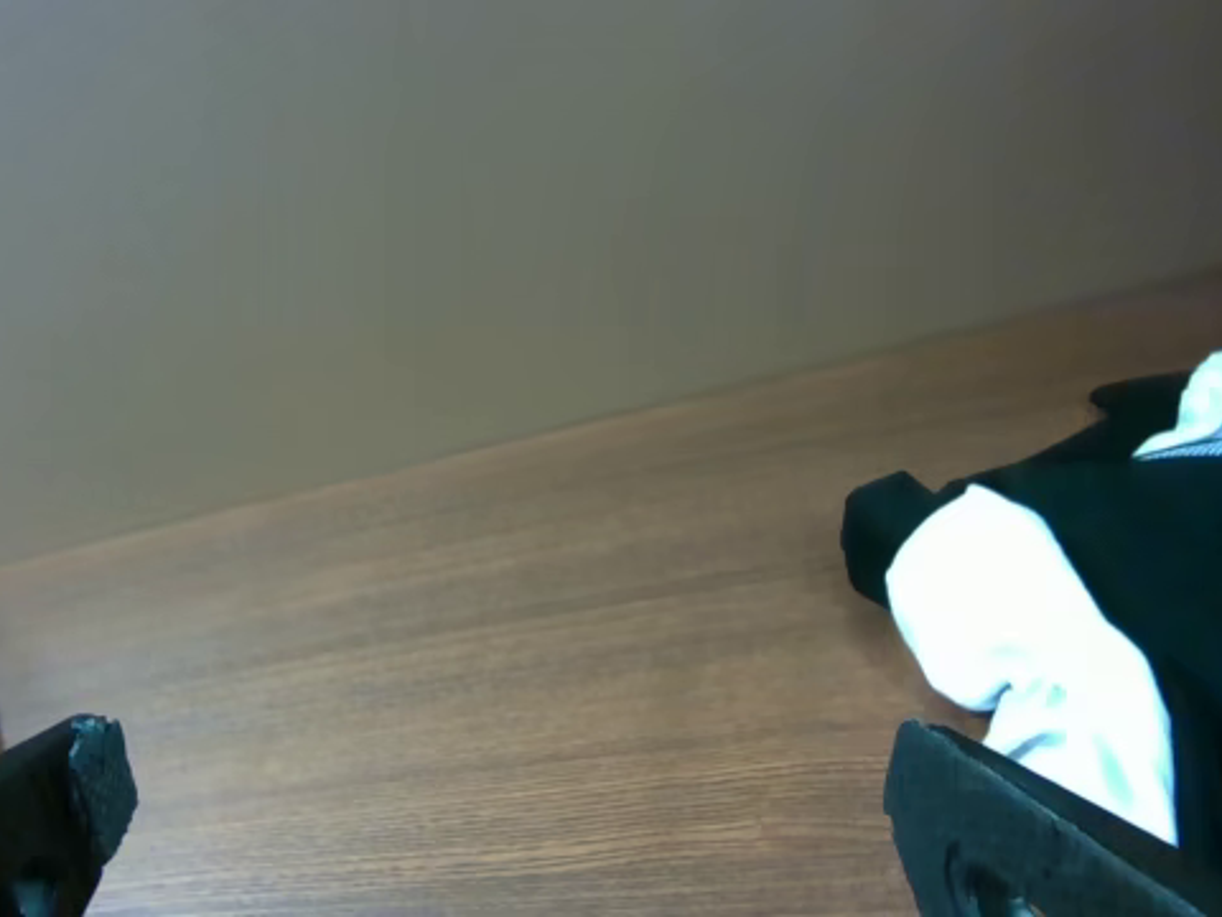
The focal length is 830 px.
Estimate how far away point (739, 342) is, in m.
0.588
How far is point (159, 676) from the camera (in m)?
0.504
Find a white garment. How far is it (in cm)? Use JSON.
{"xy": [1011, 638], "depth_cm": 28.8}
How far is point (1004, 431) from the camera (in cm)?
45.1
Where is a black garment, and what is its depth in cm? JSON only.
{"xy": [1192, 536], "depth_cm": 32.0}
